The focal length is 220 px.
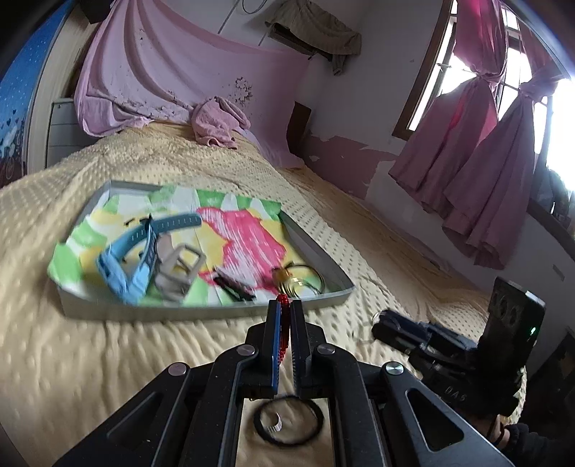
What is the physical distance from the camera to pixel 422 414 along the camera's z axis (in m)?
0.047

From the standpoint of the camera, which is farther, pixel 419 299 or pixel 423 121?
pixel 423 121

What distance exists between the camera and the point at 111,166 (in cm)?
33.5

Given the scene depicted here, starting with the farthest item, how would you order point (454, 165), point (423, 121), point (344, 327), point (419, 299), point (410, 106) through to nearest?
point (410, 106), point (423, 121), point (454, 165), point (419, 299), point (344, 327)

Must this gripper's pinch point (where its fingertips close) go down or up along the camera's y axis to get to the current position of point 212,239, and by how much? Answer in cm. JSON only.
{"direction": "up", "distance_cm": 5.1}

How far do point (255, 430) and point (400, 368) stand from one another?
131 millimetres

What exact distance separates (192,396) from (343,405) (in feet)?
0.166

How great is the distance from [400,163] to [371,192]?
28.7 centimetres

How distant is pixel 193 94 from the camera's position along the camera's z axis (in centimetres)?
108.5

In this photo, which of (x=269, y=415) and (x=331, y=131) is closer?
(x=269, y=415)

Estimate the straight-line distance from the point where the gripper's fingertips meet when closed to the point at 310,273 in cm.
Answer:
22.4

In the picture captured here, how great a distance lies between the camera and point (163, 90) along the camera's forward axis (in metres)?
0.901

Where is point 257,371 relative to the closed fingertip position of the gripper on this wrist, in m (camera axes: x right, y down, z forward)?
(-0.010, 0.010, -0.058)

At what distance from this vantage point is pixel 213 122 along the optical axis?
999 mm

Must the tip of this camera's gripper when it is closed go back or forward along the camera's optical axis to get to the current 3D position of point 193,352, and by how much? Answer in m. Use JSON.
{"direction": "forward", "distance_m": 0.023}

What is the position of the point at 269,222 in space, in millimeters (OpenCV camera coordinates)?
(-29, -55, 429)

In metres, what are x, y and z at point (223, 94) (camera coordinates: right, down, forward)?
(-0.434, -1.114, 1.251)

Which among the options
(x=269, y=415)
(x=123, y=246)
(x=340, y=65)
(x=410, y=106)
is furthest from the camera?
(x=340, y=65)

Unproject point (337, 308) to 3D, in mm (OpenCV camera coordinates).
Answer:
(74, 80, 292)

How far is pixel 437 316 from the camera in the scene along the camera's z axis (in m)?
0.462

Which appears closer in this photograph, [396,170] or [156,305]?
[156,305]

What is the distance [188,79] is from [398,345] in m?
1.683

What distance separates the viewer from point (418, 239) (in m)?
1.001

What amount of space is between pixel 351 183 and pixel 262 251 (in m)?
1.234

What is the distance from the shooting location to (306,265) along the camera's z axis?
0.362m

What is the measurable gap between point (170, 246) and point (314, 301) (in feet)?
0.567

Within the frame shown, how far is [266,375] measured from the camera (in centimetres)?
7.1
